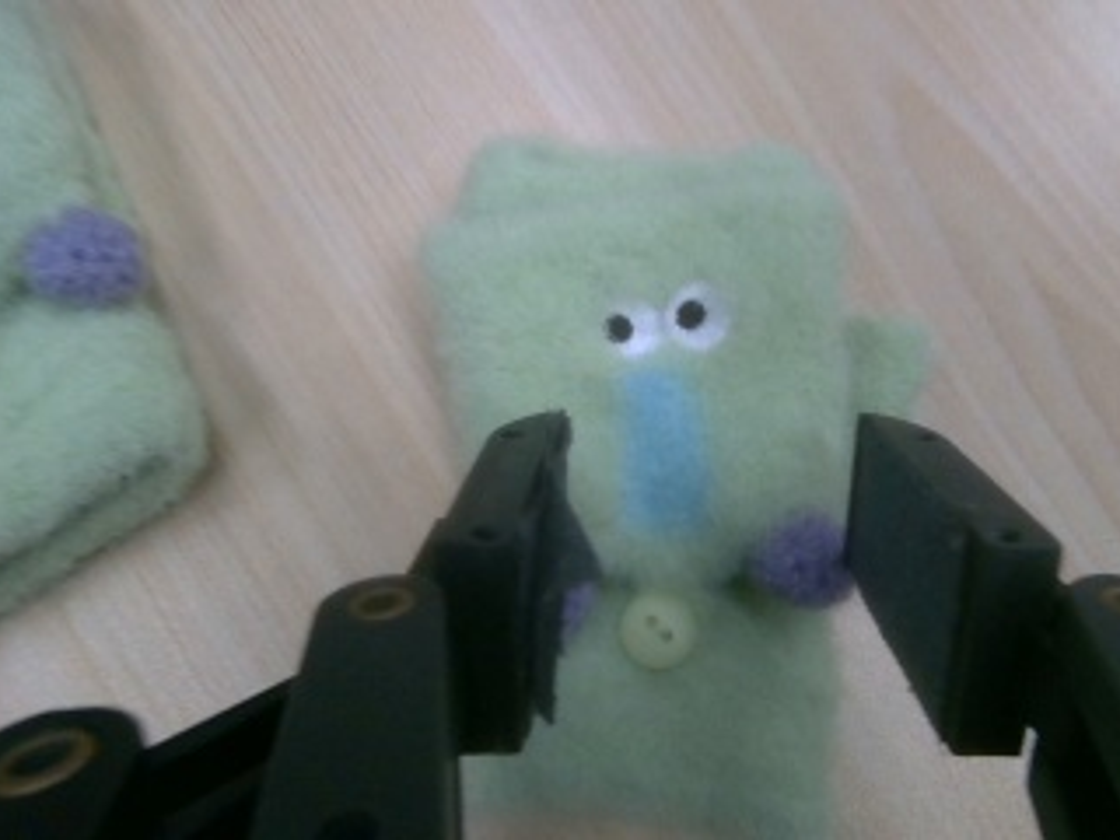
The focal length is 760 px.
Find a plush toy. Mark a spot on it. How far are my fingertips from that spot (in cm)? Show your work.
Where the fingertips would meet: pixel (699, 464), depth ≈ 11.2 cm
Plush toy: pixel (50, 418), depth ≈ 11.3 cm
Ahead = object depth − fingertip depth = 11.3 − 11.2 = 0.1 cm
Right of the fingertips ≈ -9.7 cm
Down from the fingertips ≈ -0.7 cm
Straight-line distance = √(ahead² + right² + down²) = √(0.1² + (-9.7)² + (-0.7)²) = 9.7 cm
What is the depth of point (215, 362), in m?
0.135
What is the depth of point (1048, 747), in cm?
6.5
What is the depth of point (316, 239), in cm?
14.0
